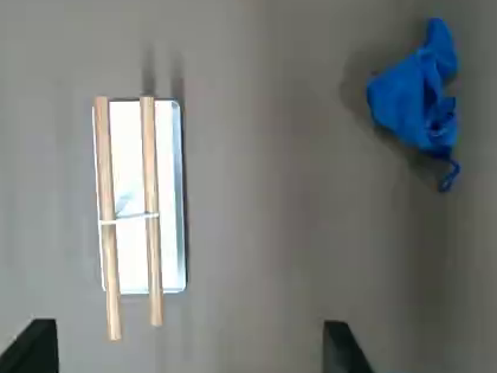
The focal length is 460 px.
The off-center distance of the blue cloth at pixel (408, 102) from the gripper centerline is 0.22 metres to the right.
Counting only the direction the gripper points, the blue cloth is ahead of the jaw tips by 0.38 metres.
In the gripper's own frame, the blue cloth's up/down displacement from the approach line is 0.09 metres up.
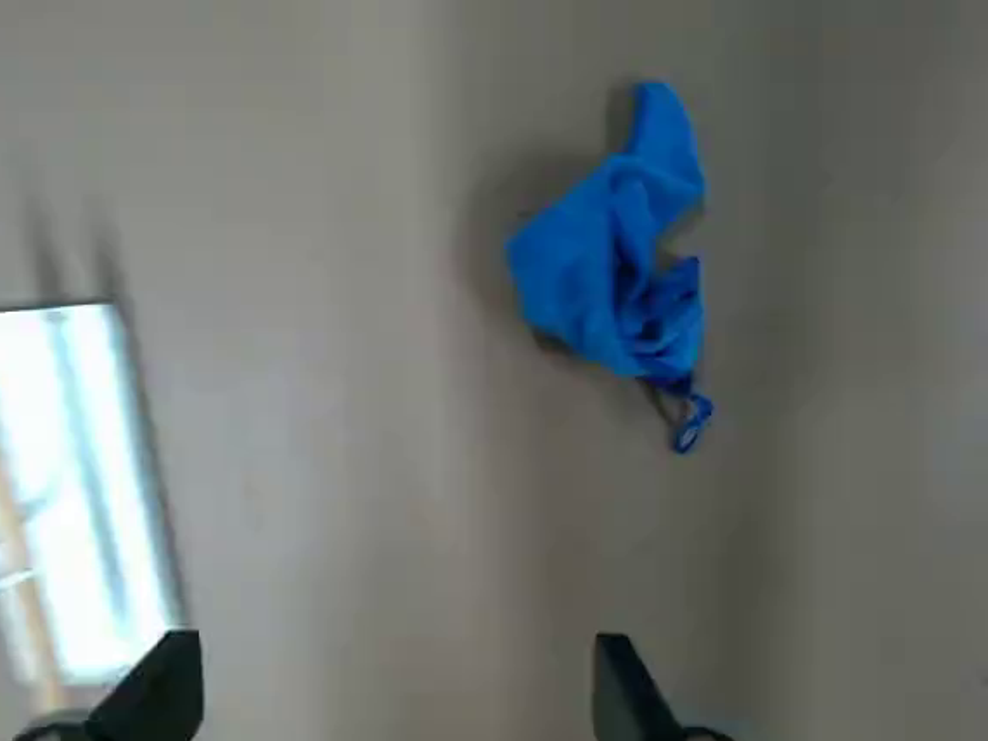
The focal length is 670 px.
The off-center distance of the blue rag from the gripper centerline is 0.08 metres to the right.
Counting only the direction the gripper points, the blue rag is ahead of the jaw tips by 0.20 metres.
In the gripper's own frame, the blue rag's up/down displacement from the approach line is 0.11 metres up.
